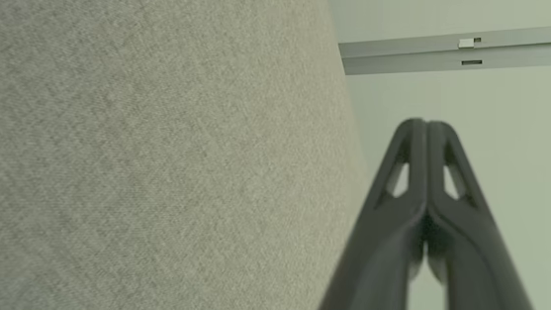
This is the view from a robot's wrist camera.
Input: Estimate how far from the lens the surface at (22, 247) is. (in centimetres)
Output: 16.0
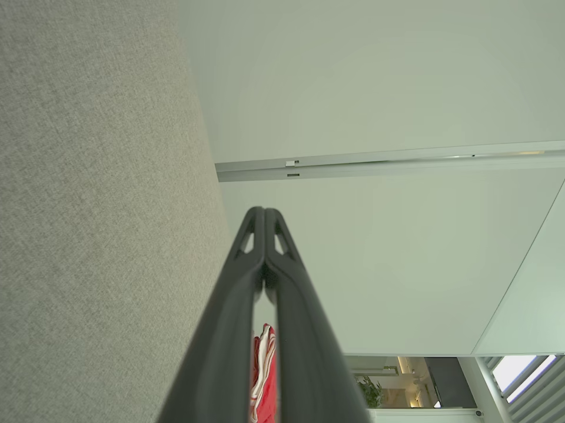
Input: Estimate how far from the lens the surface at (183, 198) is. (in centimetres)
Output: 28.4
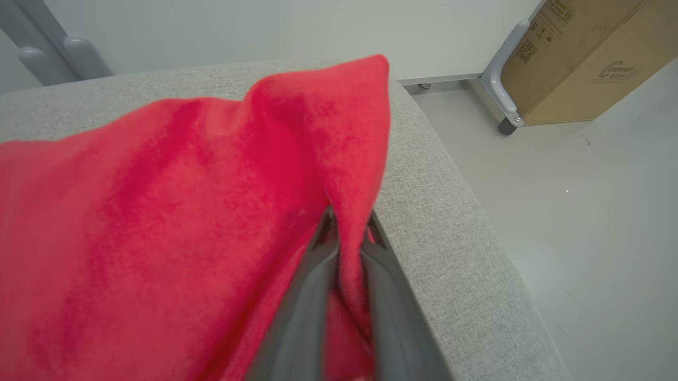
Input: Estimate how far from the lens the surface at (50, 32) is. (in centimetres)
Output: 36.1
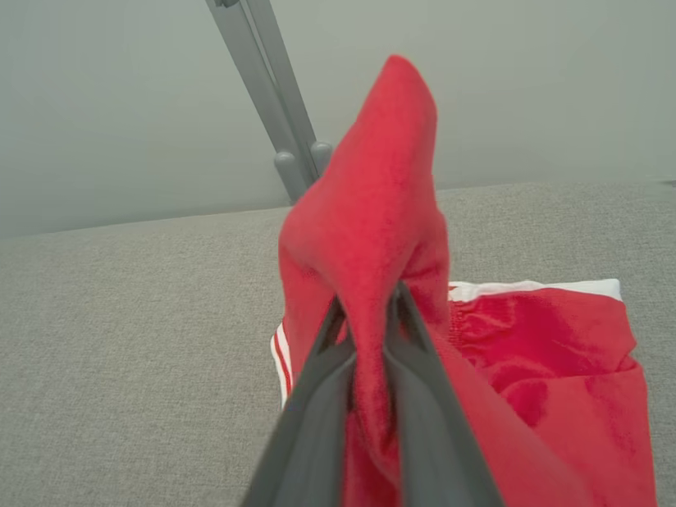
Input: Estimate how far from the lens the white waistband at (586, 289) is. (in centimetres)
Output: 25.8
